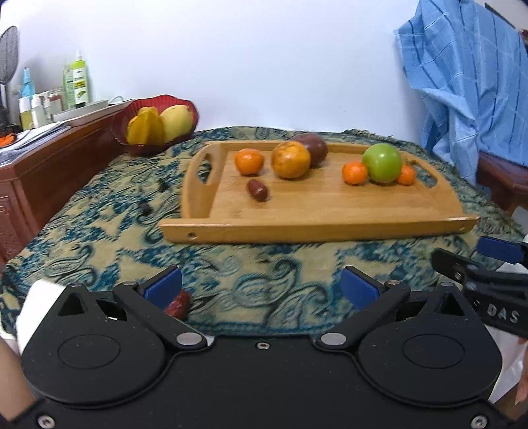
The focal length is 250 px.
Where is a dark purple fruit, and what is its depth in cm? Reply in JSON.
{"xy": [317, 149], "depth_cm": 35.7}
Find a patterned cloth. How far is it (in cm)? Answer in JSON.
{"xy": [99, 242], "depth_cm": 23.8}
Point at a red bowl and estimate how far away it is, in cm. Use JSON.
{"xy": [162, 102], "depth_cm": 59.2}
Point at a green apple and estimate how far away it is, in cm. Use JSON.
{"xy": [382, 158], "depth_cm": 31.0}
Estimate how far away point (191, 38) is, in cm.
59.7
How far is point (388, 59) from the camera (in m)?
0.627
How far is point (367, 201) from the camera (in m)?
0.293
